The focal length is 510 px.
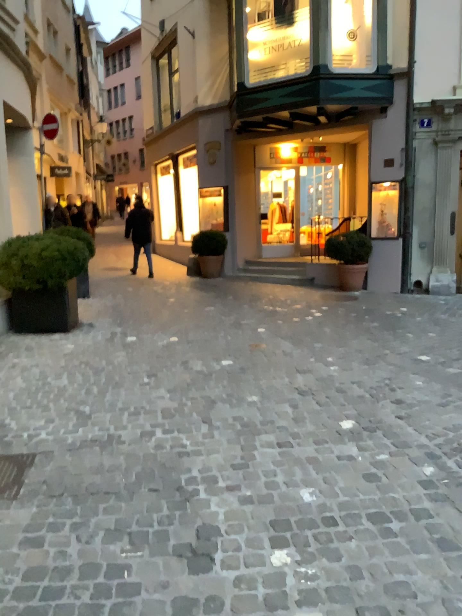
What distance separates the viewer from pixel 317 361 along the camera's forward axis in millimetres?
4660

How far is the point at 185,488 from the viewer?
8.20 feet

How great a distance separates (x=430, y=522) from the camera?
2.20 metres

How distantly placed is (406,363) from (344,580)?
2956 millimetres

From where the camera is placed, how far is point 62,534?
2.14 meters

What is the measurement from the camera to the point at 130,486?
8.27 ft

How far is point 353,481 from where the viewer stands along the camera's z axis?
8.36 feet

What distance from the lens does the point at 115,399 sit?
3695 millimetres

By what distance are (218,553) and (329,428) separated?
1369 millimetres

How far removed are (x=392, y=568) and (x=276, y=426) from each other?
1379mm

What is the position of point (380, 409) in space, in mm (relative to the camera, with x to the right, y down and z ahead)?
(1026, 737, 3506)

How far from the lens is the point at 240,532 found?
84.9 inches

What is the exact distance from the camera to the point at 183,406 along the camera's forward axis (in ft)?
11.7

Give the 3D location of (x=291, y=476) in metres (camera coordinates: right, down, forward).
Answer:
(0.31, 0.89, 2.61)

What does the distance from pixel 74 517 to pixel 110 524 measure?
0.18 meters

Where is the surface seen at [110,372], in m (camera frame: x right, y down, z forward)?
(-1.00, 0.60, 4.28)
